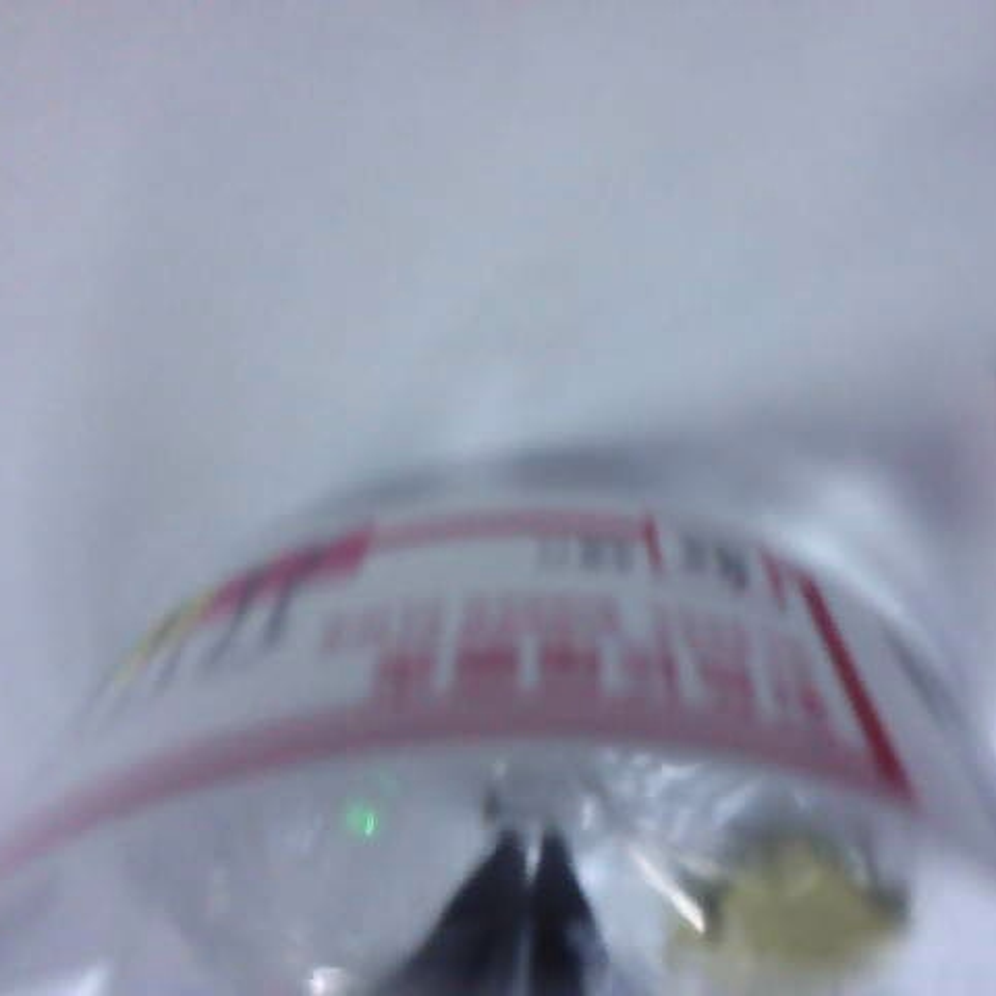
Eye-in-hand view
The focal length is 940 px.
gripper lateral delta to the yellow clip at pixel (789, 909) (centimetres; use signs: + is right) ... 3
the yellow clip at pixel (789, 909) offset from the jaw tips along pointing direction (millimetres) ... 14
